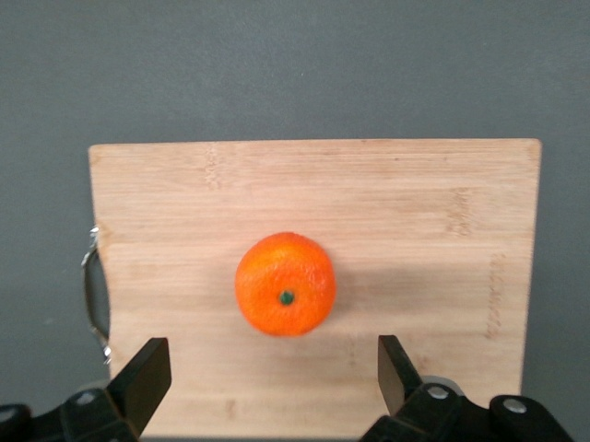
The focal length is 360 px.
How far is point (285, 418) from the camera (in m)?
0.289
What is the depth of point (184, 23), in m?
0.260
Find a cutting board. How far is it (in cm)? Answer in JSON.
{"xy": [442, 239], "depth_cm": 26.6}
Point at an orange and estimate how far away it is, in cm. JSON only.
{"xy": [287, 283], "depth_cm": 21.9}
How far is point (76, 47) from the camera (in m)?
0.263
